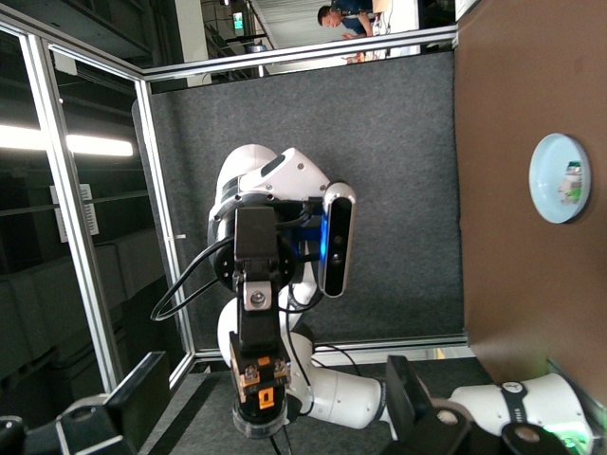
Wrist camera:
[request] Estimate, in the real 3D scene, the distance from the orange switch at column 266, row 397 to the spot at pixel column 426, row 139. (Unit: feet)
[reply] 4.5 feet
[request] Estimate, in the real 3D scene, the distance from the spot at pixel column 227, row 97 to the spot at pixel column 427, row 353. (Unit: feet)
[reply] 4.4 feet
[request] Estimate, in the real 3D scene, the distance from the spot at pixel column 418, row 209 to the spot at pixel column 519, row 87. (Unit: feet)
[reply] 2.1 feet
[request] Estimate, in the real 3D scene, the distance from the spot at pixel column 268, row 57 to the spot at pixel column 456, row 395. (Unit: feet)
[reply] 4.1 feet
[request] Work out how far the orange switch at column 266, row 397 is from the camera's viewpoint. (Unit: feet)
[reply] 0.8 feet
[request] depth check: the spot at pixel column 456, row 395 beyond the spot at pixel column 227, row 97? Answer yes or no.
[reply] No
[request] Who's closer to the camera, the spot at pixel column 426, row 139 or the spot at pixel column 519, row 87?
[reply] The spot at pixel column 519, row 87
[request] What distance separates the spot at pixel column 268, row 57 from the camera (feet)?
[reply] 4.4 feet
